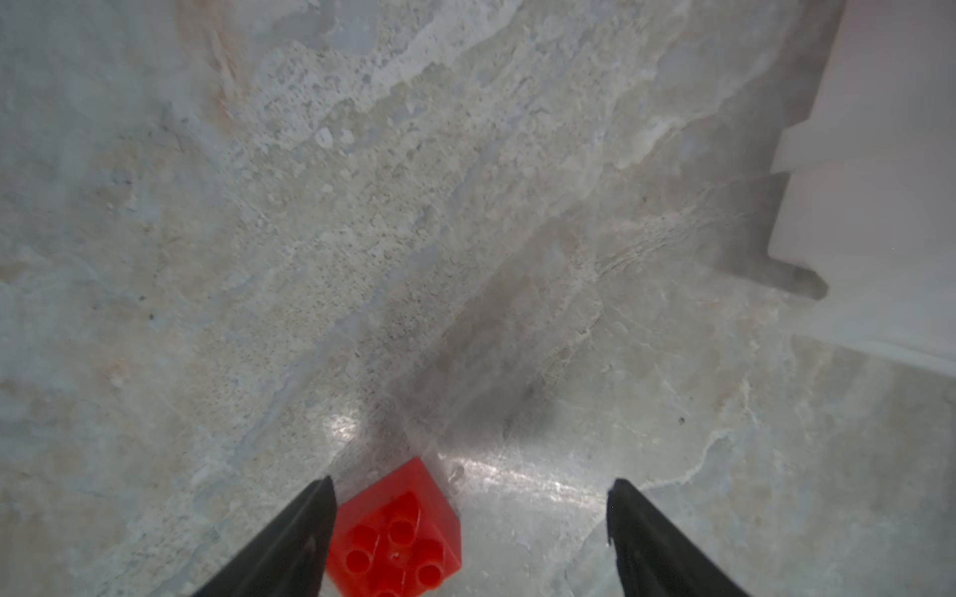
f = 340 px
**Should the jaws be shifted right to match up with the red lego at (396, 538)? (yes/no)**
no

